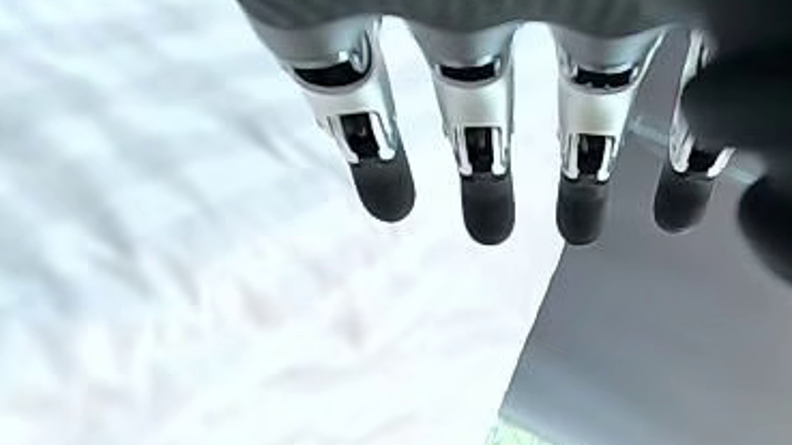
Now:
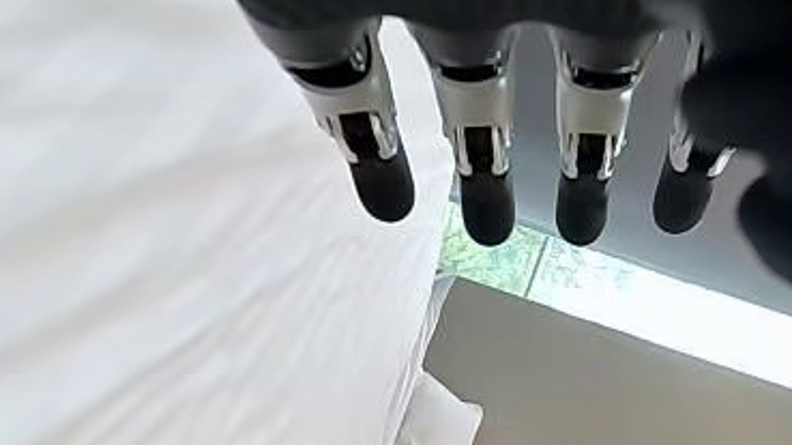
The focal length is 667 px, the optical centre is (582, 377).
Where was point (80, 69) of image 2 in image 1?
[256, 432]
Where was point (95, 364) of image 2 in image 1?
out of view
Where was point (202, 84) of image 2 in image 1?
[334, 416]
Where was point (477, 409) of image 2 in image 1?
out of view
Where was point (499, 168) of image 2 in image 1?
on the gripper
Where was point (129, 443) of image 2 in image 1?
out of view
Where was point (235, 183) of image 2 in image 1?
out of view
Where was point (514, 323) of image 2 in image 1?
out of view
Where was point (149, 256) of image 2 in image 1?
out of view
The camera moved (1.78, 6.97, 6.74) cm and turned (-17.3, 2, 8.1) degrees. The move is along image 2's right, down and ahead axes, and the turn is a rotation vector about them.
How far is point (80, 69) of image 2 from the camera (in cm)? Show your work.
Same point in image 1: (256, 432)
Lens distortion: small
With the camera's turn undone = (256, 432) rotated by (17.3, -2, -8.1) degrees = (220, 277)
Parallax in y = 277 − 69 = 208 px
Pixels from centre = 277 − 377 = -100 px
Depth = (focal length × move down − pixels from centre × move ahead) ÷ parallax = (667 × 6.97 − (-100) × 6.74) ÷ 208 = (4648.99 − (-674)) ÷ 208 = 5322.99 ÷ 208 = 25.6 cm
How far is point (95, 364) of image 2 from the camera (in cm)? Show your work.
Same point in image 1: out of view, so can't triangulate
Depth by eye ≈ 33.7 cm
